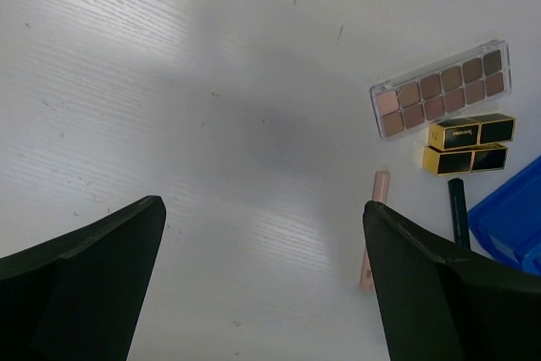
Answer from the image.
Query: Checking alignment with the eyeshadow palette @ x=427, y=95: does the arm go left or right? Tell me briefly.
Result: I'm going with right.
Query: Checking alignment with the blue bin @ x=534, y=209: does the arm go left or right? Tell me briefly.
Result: I'm going with right.
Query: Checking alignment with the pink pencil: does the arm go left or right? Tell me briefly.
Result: I'm going with right.
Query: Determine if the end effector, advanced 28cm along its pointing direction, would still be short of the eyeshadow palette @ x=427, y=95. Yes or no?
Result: No.
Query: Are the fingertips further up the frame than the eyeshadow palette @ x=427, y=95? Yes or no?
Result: No.
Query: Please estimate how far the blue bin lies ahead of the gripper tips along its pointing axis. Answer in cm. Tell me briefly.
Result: Approx. 10.9cm.
